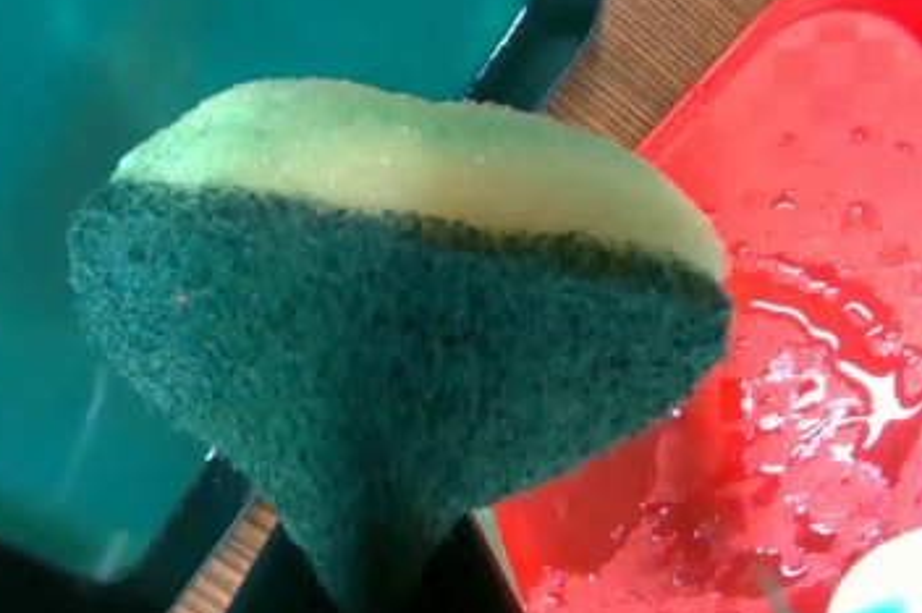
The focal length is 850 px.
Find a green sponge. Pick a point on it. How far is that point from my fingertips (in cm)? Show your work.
Where the fingertips would meet: at (374, 523), depth ≈ 9.5 cm
Green sponge: at (394, 276), depth ≈ 6.9 cm
Ahead = object depth - fingertip depth = 6.9 - 9.5 = -2.6 cm
Right of the fingertips ≈ 0.2 cm
Down from the fingertips ≈ -2.9 cm
Straight-line distance = sqrt(ahead^2 + right^2 + down^2) = sqrt((-2.6)^2 + 0.2^2 + (-2.9)^2) = 3.9 cm
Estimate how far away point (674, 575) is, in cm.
30.8
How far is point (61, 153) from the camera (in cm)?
24.4
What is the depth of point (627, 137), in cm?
25.7
